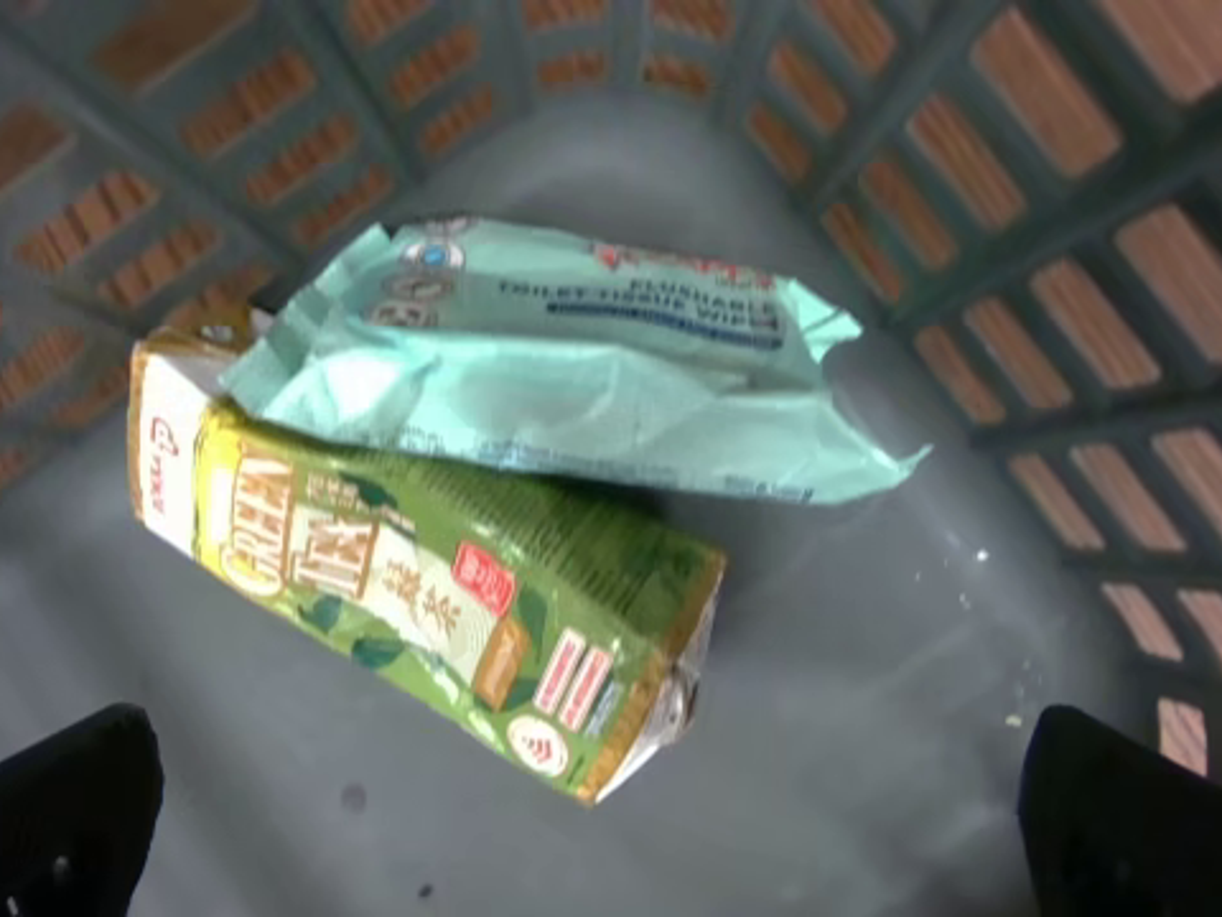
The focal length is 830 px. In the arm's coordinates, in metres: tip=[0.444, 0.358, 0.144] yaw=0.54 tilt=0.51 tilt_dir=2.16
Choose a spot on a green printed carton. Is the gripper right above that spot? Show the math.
Green printed carton: pixel (497, 587)
Going straight down, the gripper lands at: (579, 652)
Gap right in the image ~ -0.017 m
Gap up in the image ~ 0.012 m
Image right, in the arm's axes = (cos(yaw), sin(yaw)) = (cos(0.54), sin(0.54)) = (0.858, 0.514)
Image up, in the arm's axes = (-sin(yaw), cos(yaw)) = (-0.514, 0.858)
Move = gap right * image right + gap up * image up = -0.017 * (0.858, 0.514) + 0.012 * (-0.514, 0.858) = (-0.021, 0.002) m
Target = tip + move = (0.444, 0.358) + (-0.021, 0.002) = (0.423, 0.360) m
Length of the move = sqrt((-0.021)**2 + 0.002**2) = 0.021 m
Lined up (within 0.02 m)? 0.021 >= 0.02, so no
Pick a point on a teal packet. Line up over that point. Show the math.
Teal packet: pixel (512, 347)
Going straight down, the gripper lands at: (579, 652)
Gap right in the image ~ -0.013 m
Gap up in the image ~ 0.058 m
Image right, in the arm's axes = (cos(yaw), sin(yaw)) = (cos(0.54), sin(0.54)) = (0.858, 0.514)
Image up, in the arm's axes = (-sin(yaw), cos(yaw)) = (-0.514, 0.858)
Move = gap right * image right + gap up * image up = -0.013 * (0.858, 0.514) + 0.058 * (-0.514, 0.858) = (-0.041, 0.043) m
Target = tip + move = (0.444, 0.358) + (-0.041, 0.043) = (0.403, 0.401) m
Length of the move = sqrt((-0.041)**2 + 0.043**2) = 0.059 m
Lined up before the move (within 0.02 m)? 0.059 >= 0.02, so no
